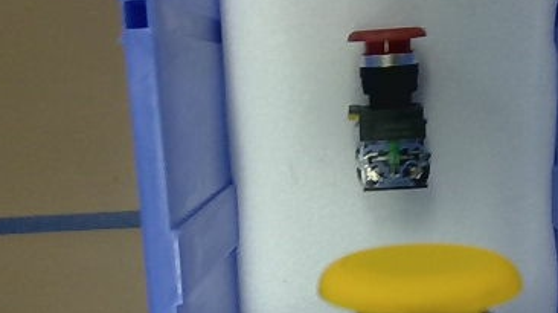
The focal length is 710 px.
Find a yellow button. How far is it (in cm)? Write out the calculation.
Pixel: (407, 280)
Endpoints: (319, 284), (520, 284)
Apparent span = 520 − 319 = 201 px
Physical span ≈ 4.1 cm
Depth = focal length × physical span ÷ apparent span = 710 × 4.1 ÷ 201 = 14.5 cm
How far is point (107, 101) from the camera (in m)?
0.396
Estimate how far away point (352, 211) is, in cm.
37.8
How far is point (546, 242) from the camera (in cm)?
38.1
